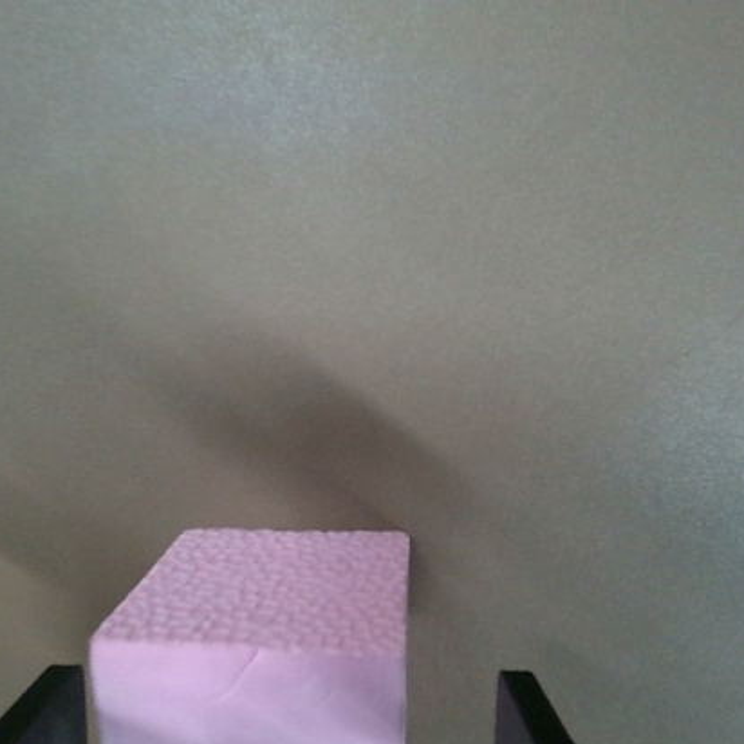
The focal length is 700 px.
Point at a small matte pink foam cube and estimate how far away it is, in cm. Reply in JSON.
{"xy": [248, 669], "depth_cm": 12.8}
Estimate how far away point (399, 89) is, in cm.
15.3
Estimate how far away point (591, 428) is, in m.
0.17
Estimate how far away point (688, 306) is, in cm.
16.0
